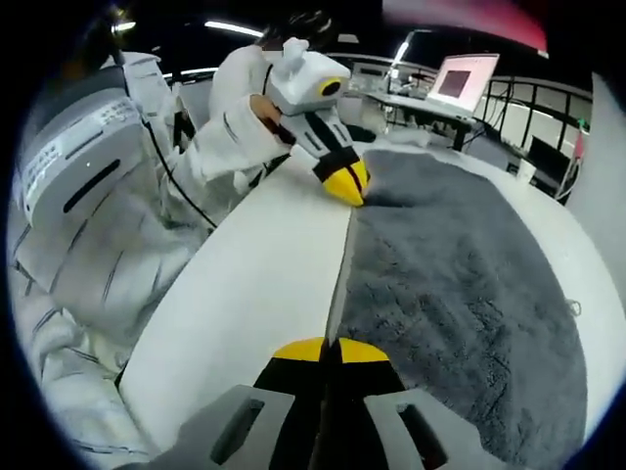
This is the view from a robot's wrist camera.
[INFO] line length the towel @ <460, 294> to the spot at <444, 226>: 96 mm
